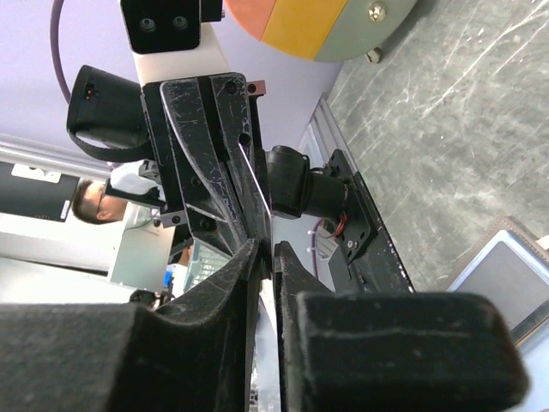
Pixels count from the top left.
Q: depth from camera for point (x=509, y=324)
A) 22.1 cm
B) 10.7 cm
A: A
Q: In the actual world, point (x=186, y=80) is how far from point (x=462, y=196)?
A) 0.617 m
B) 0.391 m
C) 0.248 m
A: C
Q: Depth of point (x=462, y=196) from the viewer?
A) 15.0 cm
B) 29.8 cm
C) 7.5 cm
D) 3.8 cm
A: B
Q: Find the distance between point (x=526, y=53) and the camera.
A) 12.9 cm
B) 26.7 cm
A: B
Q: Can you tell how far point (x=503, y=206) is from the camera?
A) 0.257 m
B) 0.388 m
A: A
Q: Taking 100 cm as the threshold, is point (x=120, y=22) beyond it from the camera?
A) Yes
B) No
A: B
